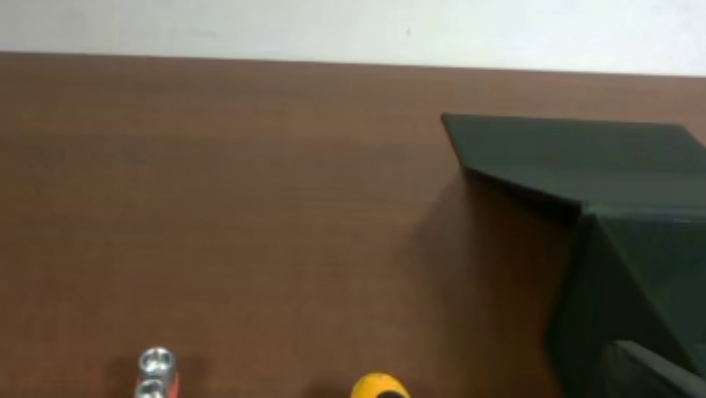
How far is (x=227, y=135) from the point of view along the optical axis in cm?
49.0

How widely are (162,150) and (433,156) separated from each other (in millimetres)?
199

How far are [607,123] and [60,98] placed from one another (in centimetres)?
45.4

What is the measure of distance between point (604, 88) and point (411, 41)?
18.5cm

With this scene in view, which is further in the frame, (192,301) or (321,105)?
(321,105)

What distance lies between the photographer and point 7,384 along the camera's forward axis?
11.28 inches

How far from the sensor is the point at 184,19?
587 millimetres

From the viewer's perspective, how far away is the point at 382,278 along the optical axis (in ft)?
1.24

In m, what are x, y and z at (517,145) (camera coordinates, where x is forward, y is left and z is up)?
(0.525, -0.125, 0.042)

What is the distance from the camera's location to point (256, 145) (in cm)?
48.3

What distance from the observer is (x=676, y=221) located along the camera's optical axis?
31.4 centimetres

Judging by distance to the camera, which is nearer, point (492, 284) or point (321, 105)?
point (492, 284)

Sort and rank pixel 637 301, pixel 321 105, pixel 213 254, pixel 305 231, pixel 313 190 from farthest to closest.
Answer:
1. pixel 321 105
2. pixel 313 190
3. pixel 305 231
4. pixel 213 254
5. pixel 637 301

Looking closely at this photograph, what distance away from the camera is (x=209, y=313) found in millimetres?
338

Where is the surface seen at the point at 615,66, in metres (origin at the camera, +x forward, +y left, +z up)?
(0.669, -0.255, 0.131)

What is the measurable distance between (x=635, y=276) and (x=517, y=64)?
16.24 inches

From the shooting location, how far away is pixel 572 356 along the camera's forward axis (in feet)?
1.06

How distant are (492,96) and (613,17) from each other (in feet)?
0.49

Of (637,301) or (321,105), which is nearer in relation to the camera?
(637,301)

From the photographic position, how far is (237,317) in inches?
13.36

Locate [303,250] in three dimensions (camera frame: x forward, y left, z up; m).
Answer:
(0.389, 0.030, -0.029)

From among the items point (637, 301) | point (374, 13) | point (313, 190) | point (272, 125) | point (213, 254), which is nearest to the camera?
point (637, 301)

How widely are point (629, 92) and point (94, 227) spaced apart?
49.6 cm
